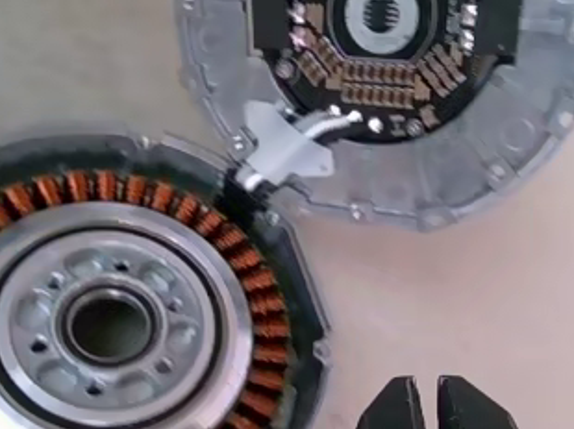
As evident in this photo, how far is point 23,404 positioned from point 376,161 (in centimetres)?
8.1

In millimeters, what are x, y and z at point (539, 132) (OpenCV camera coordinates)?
(48, -15, 137)

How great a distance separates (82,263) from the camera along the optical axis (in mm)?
146

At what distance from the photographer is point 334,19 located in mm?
151

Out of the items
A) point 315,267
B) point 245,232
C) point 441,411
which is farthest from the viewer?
point 315,267

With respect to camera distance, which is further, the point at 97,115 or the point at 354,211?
the point at 97,115

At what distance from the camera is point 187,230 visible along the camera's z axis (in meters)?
0.16

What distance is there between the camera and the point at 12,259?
0.14 m

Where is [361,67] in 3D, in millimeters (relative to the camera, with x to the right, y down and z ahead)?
(15, -29, 151)

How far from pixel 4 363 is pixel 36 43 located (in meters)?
0.10

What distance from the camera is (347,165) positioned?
0.15 m

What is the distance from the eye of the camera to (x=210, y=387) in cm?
13.9

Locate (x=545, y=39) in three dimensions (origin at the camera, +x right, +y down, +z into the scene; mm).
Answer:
(47, -32, 134)

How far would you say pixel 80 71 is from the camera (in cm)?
20.0

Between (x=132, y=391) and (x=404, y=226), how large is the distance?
63 mm

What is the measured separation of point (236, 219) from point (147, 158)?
0.02 meters

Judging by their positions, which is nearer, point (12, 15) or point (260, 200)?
point (260, 200)

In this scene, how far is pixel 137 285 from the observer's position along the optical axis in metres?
0.14

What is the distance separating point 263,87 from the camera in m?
0.15

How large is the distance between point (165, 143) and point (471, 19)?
0.07 meters

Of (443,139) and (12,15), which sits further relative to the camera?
(12,15)

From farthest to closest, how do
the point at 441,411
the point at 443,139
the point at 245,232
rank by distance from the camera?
the point at 245,232 > the point at 443,139 > the point at 441,411
